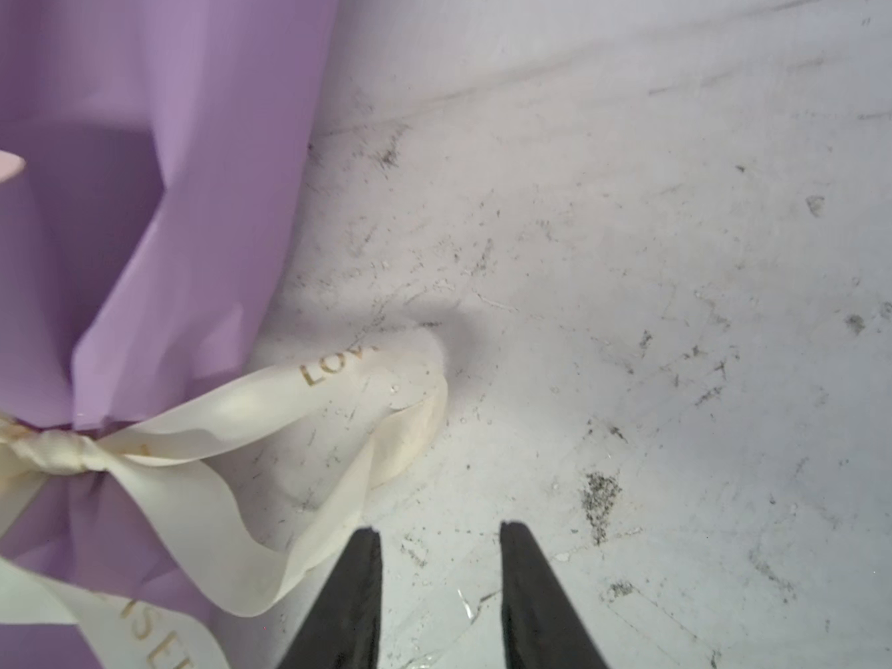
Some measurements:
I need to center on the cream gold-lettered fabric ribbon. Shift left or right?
left
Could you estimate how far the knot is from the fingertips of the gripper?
13.3 cm
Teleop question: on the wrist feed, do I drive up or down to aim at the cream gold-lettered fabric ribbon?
down
